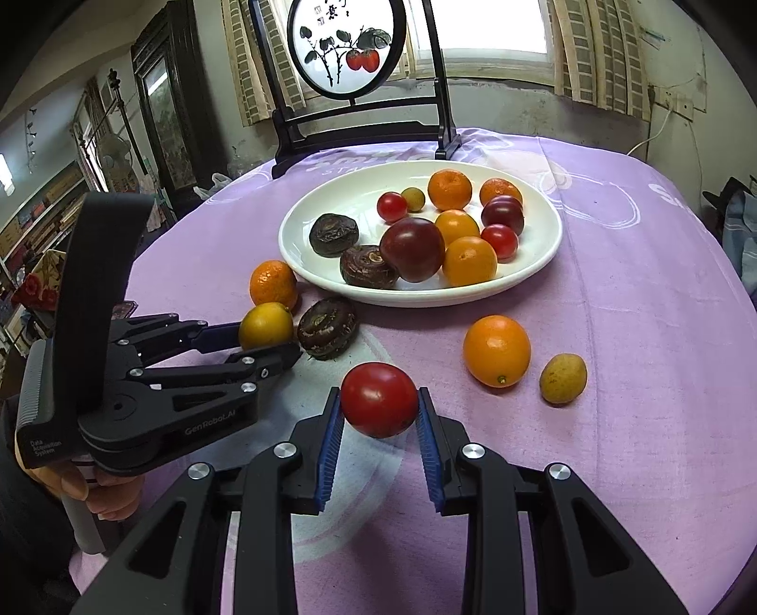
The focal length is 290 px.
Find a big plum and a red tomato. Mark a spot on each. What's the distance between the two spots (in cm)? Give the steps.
Big plum: at (413, 249), depth ≈ 16.9 cm
Red tomato: at (378, 400), depth ≈ 10.3 cm
Offset across the image ≈ 7.4 cm
Depth offset = 16.9 − 10.3 = 6.6 cm
Straight-line distance = √(offset across the image² + depth offset²) = √(7.4² + 6.6²) = 9.9 cm
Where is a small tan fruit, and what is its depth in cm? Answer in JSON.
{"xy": [562, 378], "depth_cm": 12.5}
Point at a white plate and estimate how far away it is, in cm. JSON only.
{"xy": [543, 255], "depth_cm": 17.1}
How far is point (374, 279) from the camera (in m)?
0.192
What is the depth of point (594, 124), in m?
0.625
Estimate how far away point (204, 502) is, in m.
0.051
